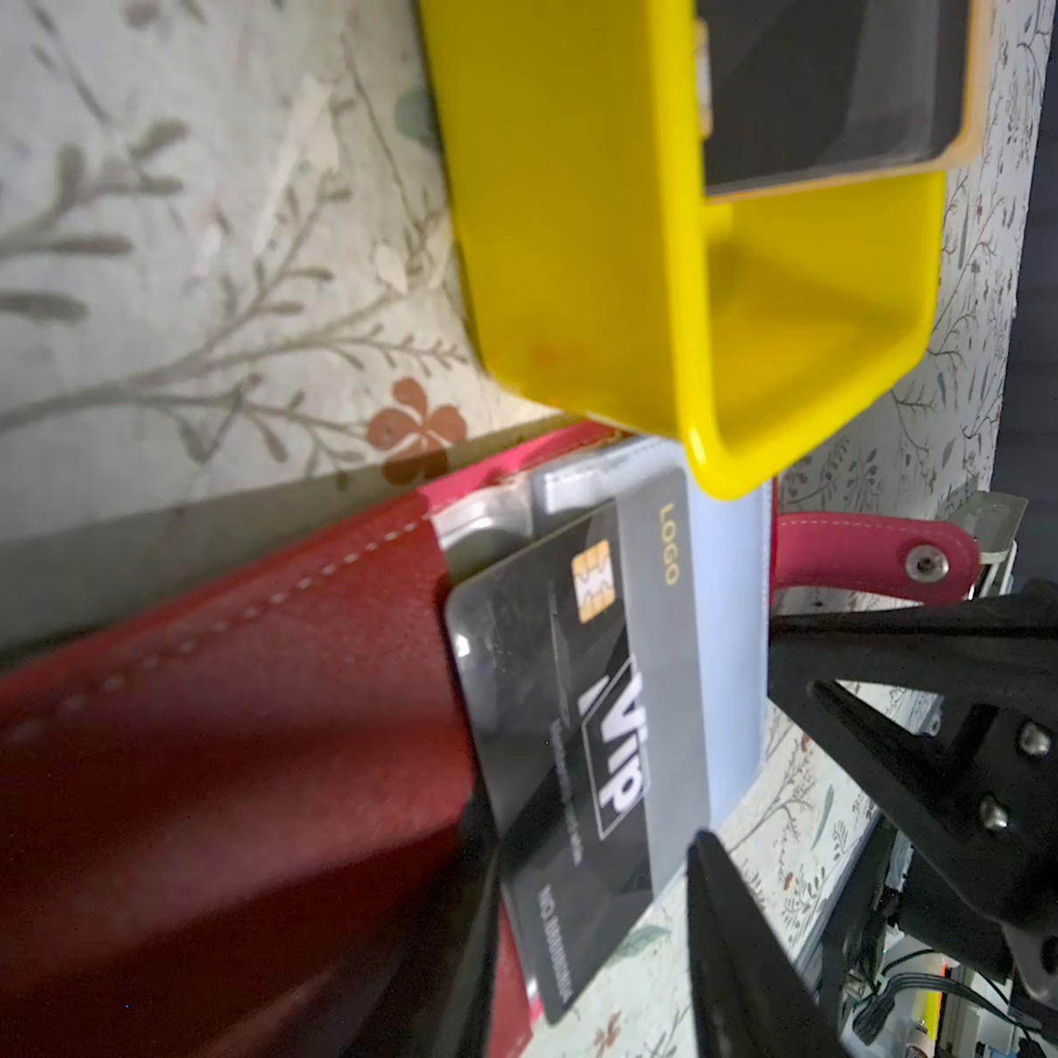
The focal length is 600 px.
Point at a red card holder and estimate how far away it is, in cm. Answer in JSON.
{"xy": [115, 861], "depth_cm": 5.4}
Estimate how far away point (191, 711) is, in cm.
5.7
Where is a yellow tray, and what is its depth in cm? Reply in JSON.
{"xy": [603, 229], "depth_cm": 5.6}
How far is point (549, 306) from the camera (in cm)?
6.8
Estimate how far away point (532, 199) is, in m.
0.064
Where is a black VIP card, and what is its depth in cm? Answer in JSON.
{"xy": [550, 677], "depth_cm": 9.2}
